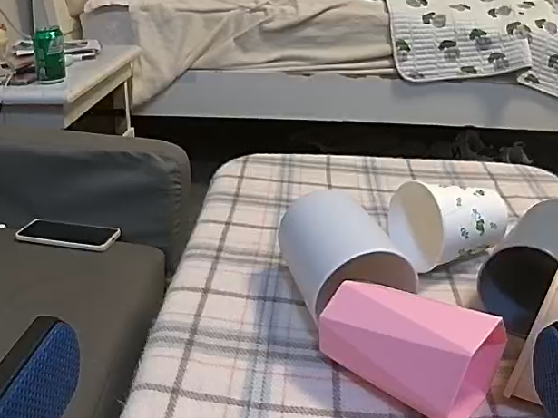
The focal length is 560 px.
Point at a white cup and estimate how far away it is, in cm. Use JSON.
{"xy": [344, 262], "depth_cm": 32.5}
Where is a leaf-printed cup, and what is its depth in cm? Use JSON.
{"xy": [448, 221], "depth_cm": 40.3}
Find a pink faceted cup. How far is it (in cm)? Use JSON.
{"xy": [412, 353], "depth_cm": 27.6}
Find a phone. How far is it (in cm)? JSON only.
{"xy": [67, 235], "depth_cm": 82.8}
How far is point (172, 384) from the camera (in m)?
0.307
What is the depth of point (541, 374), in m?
0.103
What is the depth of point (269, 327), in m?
0.366
